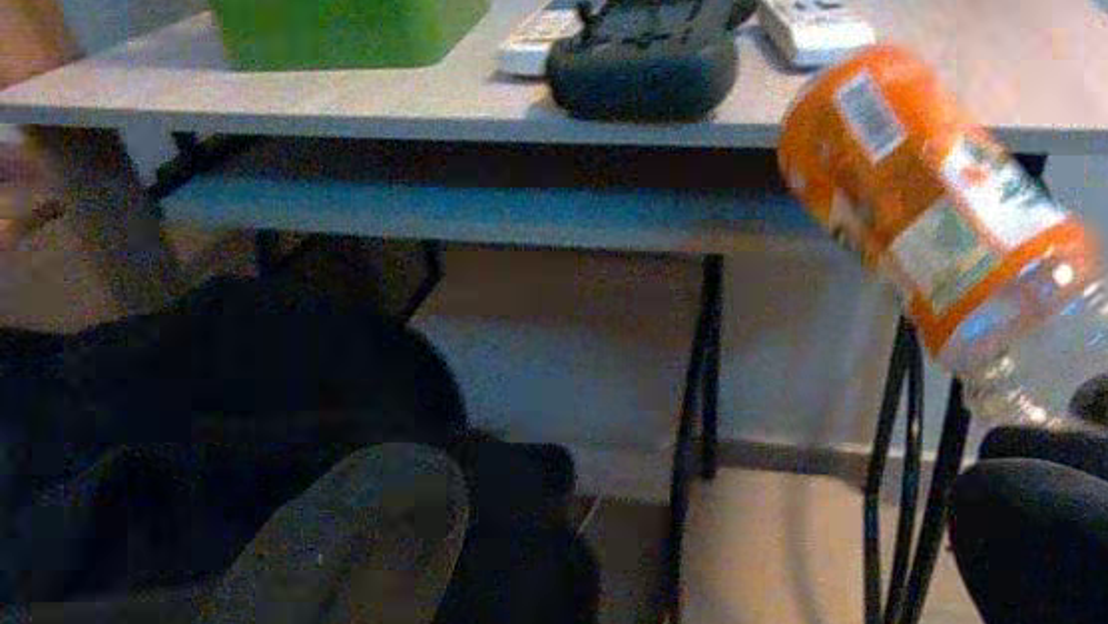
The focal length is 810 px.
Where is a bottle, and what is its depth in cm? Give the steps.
Location: (1017, 302)
Edges: (905, 308), (1042, 187)
Size in the image = sqrt((1042 - 905)**2 + (308 - 187)**2) = 183 px
Physical size ~ 5.3 cm
Distance = focal length * physical size / size in the image = 810 * 5.3 / 183 = 23.5 cm
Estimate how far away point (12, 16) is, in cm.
47.8
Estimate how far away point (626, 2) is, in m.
0.46
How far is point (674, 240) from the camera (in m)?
0.44
